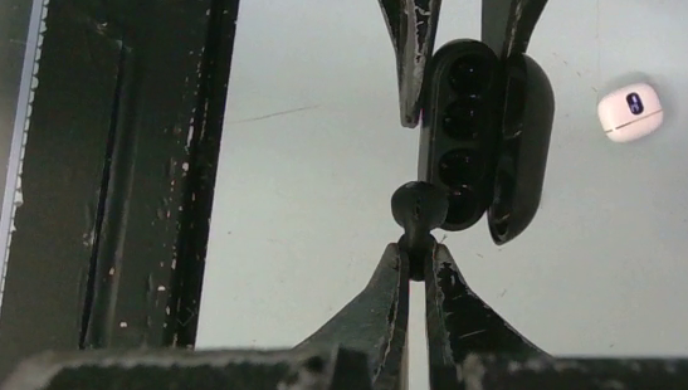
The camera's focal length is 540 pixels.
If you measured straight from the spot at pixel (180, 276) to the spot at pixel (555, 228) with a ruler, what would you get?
Estimated: 309 millimetres.
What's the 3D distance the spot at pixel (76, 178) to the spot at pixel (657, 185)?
They're about 477 millimetres apart.
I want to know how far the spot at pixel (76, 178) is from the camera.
The spot at pixel (76, 178) sits about 444 millimetres away.
